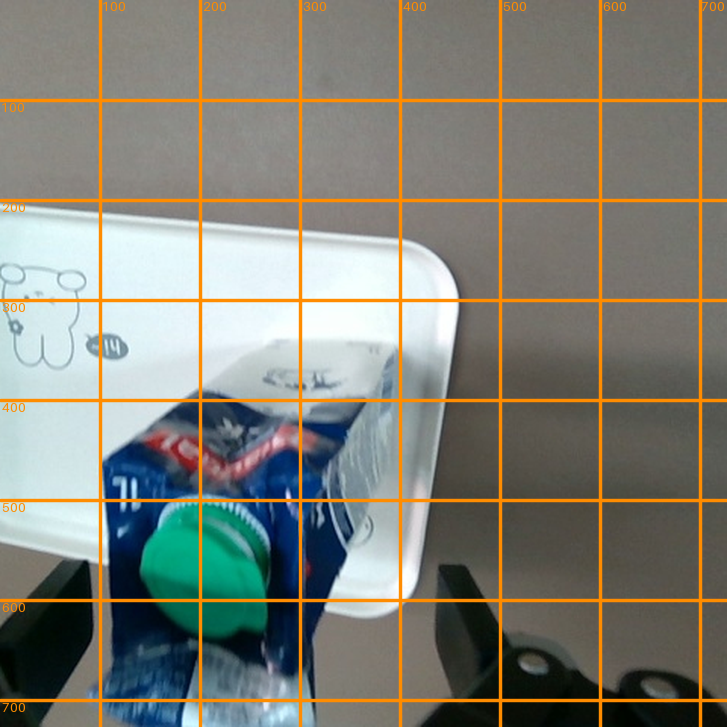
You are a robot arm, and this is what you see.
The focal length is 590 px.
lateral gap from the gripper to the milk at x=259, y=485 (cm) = left: 0.2
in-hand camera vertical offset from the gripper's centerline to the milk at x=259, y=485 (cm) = up: 3.0
